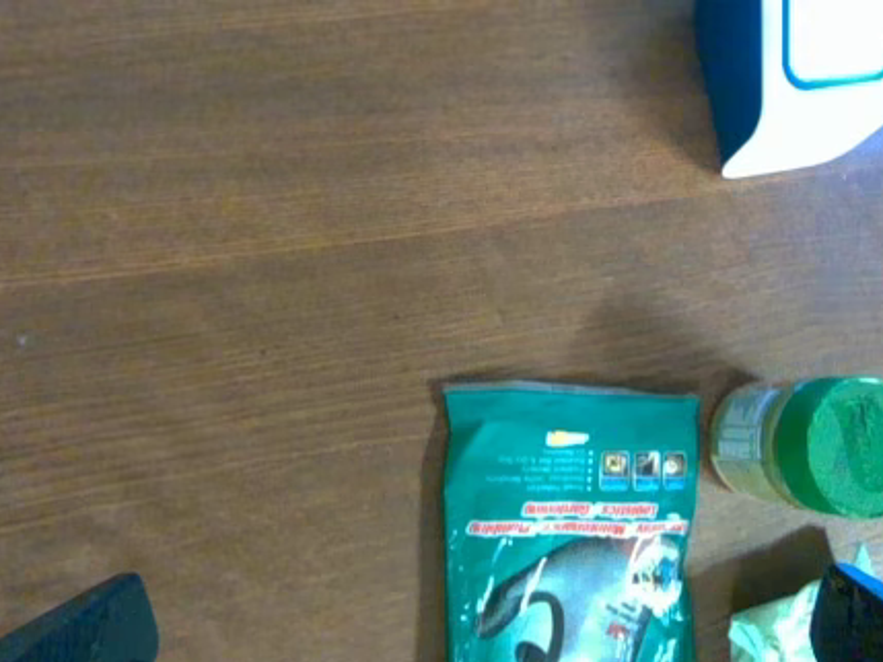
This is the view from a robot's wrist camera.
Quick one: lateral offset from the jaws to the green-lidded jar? 0.149 m right.
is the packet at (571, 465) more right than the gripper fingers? Yep.
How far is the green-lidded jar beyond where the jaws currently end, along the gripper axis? 0.185 m.
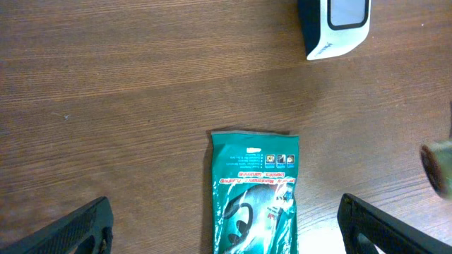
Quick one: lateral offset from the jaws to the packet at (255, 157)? 0.042 m right.
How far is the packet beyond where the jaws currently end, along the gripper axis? 0.214 m.
